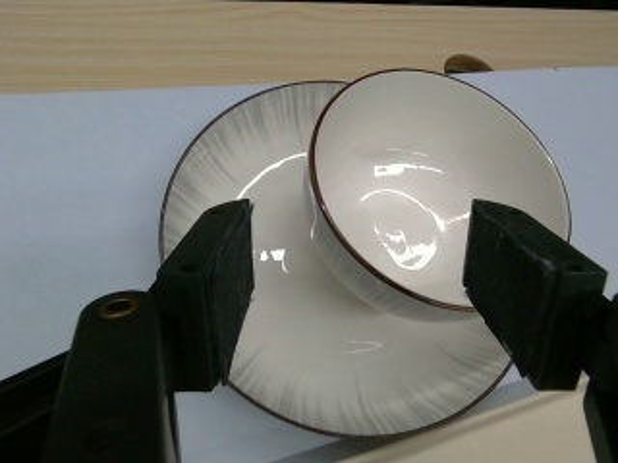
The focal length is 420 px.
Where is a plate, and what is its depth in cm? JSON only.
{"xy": [354, 371], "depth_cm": 19.3}
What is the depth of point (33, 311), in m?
0.179
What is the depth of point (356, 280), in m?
0.157
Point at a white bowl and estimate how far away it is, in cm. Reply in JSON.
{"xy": [421, 147], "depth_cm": 21.7}
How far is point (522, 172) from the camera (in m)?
0.195
